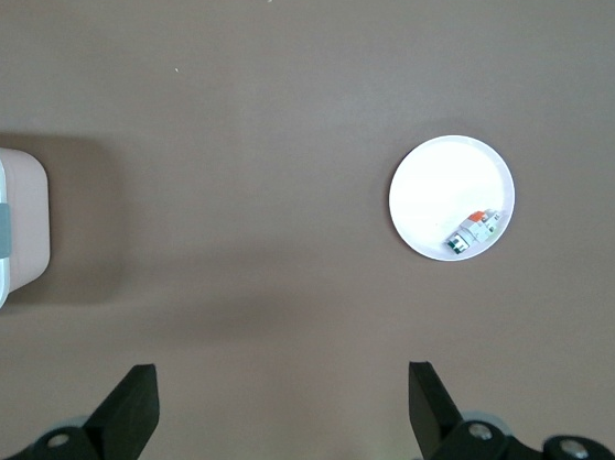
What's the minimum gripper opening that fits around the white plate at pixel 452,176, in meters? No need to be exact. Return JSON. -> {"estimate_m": 0.18}
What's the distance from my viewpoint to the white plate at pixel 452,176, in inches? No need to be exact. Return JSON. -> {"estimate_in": 25}
